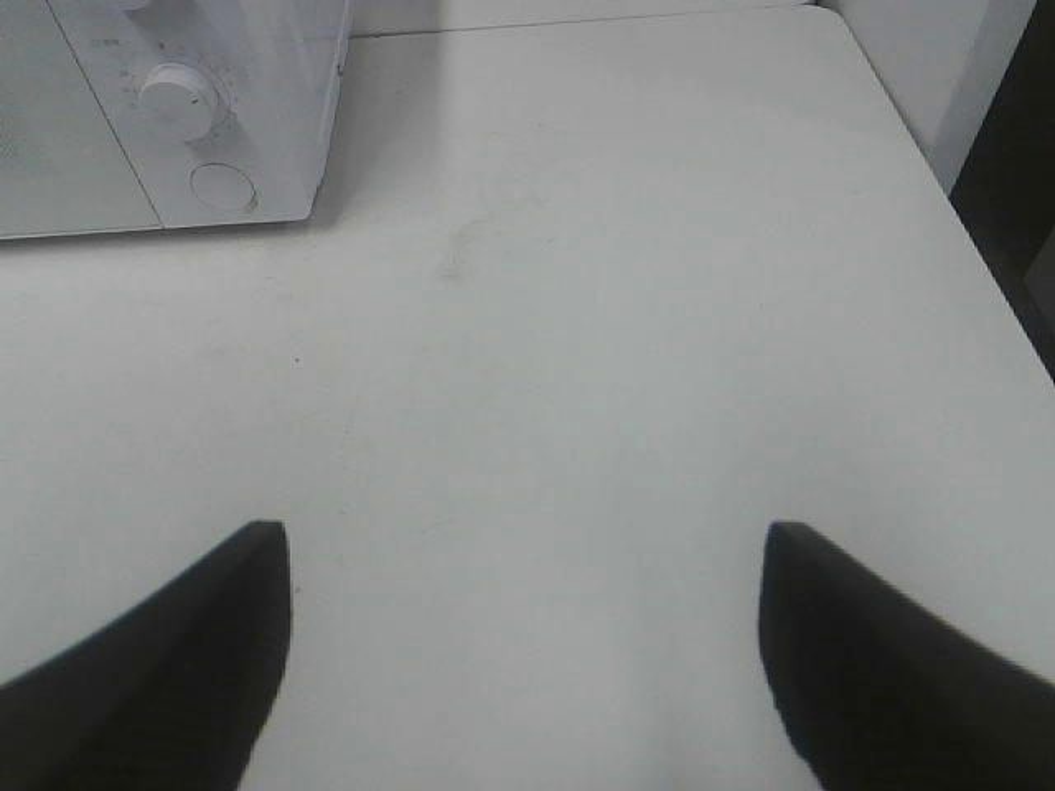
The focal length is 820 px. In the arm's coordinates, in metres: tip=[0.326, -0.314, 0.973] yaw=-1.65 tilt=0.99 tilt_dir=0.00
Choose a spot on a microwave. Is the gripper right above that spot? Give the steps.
Microwave: pixel (167, 99)
Going straight down, the gripper lands: below the image
Error right in the image ≈ -0.197 m
Error up in the image ≈ 0.320 m
Image right, in the arm's axes = (cos(yaw), sin(yaw)) = (cos(-1.65), sin(-1.65)) = (-0.079, -0.997)
Image up, in the arm's axes = (-sin(yaw), cos(yaw)) = (0.997, -0.079)
Move = error right × image right + error up × image up = -0.197 × (-0.079, -0.997) + 0.320 × (0.997, -0.079) = (0.335, 0.171) m
Goal = tip + move = (0.326, -0.314) + (0.335, 0.171) = (0.661, -0.143) m
Distance to move = √(0.335² + 0.171²) = 0.376 m
Lined up (within 0.02 m)? 0.376 ≥ 0.02, so no
